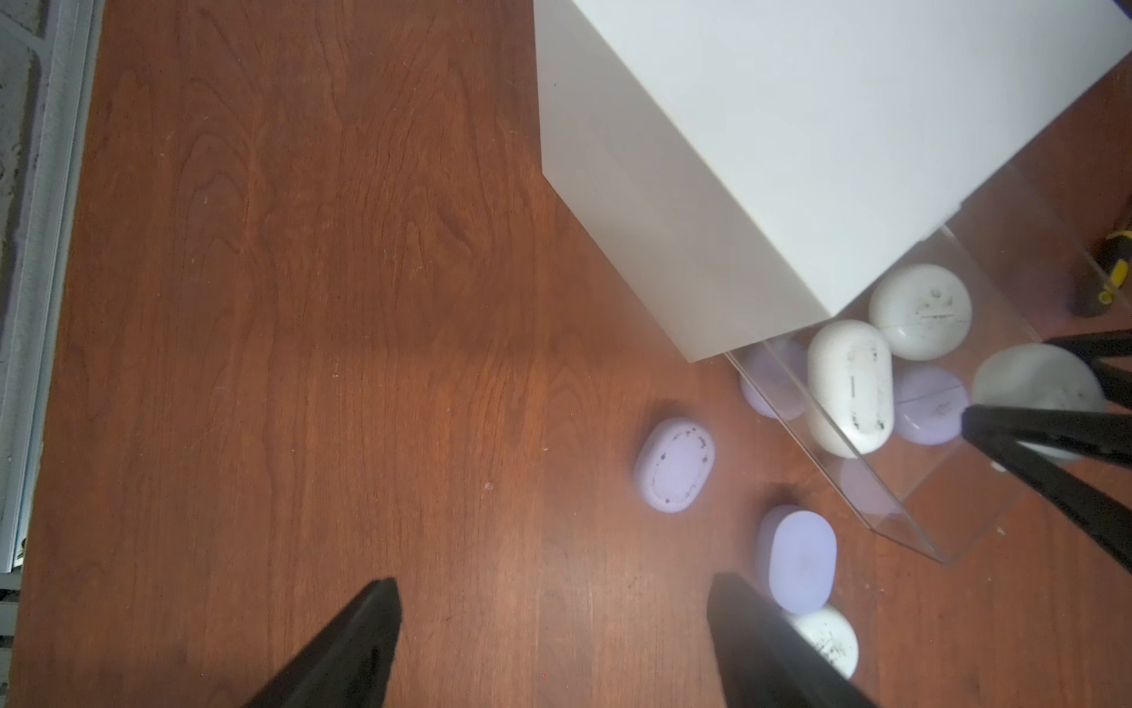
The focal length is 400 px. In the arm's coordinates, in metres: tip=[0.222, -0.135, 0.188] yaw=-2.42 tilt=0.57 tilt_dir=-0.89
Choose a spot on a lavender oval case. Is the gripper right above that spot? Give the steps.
Lavender oval case: pixel (678, 455)
Going straight down, the gripper lands at: (552, 466)
Error right in the picture ≈ 0.079 m
Error up in the picture ≈ 0.009 m
Picture right, in the arm's axes = (cos(yaw), sin(yaw)) = (cos(-2.42), sin(-2.42)) = (-0.751, -0.661)
Picture up, in the arm's axes = (-sin(yaw), cos(yaw)) = (0.661, -0.751)
Move = error right × picture right + error up × picture up = 0.079 × (-0.751, -0.661) + 0.009 × (0.661, -0.751) = (-0.053, -0.059) m
New position = tip + move = (0.222, -0.135) + (-0.053, -0.059) = (0.169, -0.194) m
Length of the move = √((-0.053)² + (-0.059)²) = 0.079 m
Lined up (within 0.02 m)? 0.079 ≥ 0.02, so no
